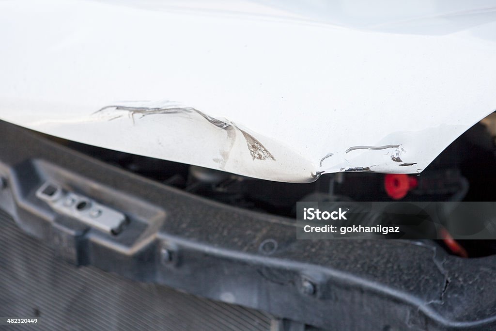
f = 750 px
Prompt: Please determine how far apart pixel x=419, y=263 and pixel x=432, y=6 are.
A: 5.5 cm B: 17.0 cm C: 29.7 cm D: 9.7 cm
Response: C

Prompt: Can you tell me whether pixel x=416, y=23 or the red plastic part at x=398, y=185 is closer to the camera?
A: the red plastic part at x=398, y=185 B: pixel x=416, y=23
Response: B

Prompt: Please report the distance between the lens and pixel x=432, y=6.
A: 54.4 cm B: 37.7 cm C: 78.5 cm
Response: C

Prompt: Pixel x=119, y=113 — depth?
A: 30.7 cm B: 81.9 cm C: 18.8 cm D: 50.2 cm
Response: B

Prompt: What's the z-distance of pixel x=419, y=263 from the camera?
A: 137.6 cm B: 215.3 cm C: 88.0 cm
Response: C

